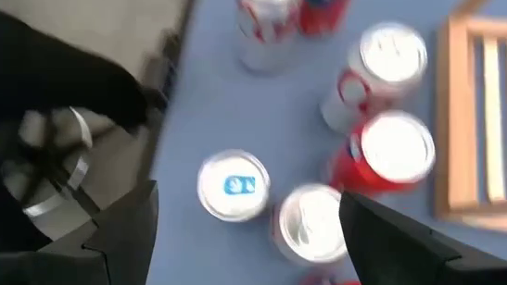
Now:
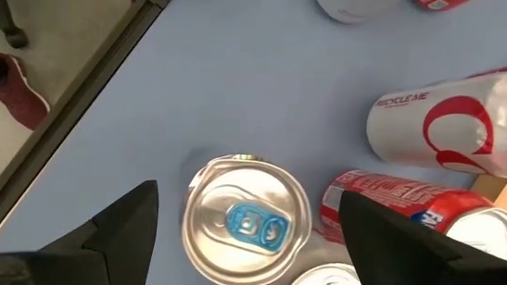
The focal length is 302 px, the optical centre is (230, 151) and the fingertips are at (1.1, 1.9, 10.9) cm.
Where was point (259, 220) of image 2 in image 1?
[240, 182]
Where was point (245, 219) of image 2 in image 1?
[235, 183]
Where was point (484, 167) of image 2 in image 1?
[379, 101]
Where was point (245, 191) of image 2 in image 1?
[229, 171]
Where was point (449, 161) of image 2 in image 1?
[367, 110]
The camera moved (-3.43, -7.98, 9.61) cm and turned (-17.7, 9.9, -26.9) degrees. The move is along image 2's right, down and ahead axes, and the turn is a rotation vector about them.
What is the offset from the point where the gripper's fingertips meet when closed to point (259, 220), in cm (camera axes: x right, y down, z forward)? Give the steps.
In image 1: (240, 182)
Lens distortion: small
Corrected for the turn = (240, 182) rotated by (17.7, -9.9, 26.9) degrees = (195, 80)
Disparity in y = 80 - 220 = -140 px
Pixels from centre = 80 - 151 = -71 px
Depth = (focal length * move down - pixels from centre * move ahead) / disparity = (302 * (-7.98) - (-71) * 9.61) / (-140) = (-2409.96 - (-682.31)) / (-140) = -1727.65 / (-140) = 12.3 cm
Right of the camera = (x - centre x) * depth / focal length = (259 - 230) * 12.3 / 302 = 1.2 cm
Down from the camera = (y - centre y) * depth / focal length = (220 - 151) * 12.3 / 302 = 2.8 cm
Offset = (right, down, depth) - fingertips = (1.2, 2.8, 12.3) - (1.1, 1.9, 10.9) = (0.1, 0.9, 1.4) cm
Is that point where the fingertips would close? maybe
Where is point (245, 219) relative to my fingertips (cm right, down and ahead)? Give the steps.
In image 1: (235, 183)
Lens distortion: small
Corrected for the turn = (235, 183) rotated by (17.7, -9.9, 26.9) degrees = (190, 78)
Disparity in y = 78 - 219 = -141 px
Pixels from centre = 78 - 151 = -73 px
Depth = (focal length * move down - pixels from centre * move ahead) / disparity = (302 * (-7.98) - (-73) * 9.61) / (-141) = (-2409.96 - (-701.53)) / (-141) = -1708.43 / (-141) = 12.1 cm
Right of the camera = (x - centre x) * depth / focal length = (245 - 230) * 12.1 / 302 = 0.6 cm
Down from the camera = (y - centre y) * depth / focal length = (219 - 151) * 12.1 / 302 = 2.7 cm
Offset = (right, down, depth) - fingertips = (0.6, 2.7, 12.1) - (1.1, 1.9, 10.9) = (-0.5, 0.8, 1.2) cm
Is that point where the fingertips would close? maybe
